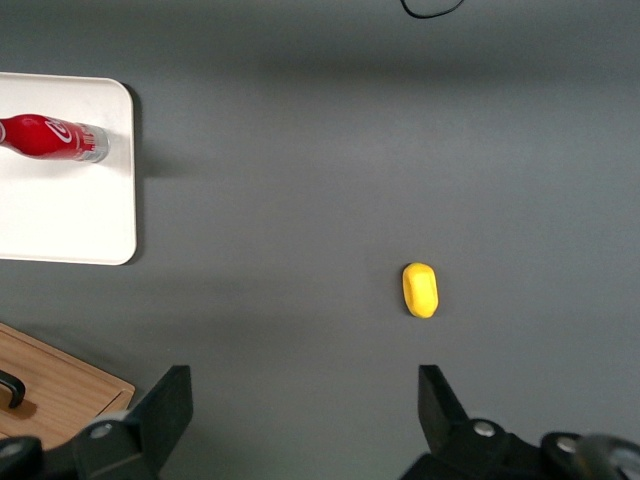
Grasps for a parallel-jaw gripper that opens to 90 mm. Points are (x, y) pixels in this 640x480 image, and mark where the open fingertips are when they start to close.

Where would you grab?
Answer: [[396, 291], [439, 284]]

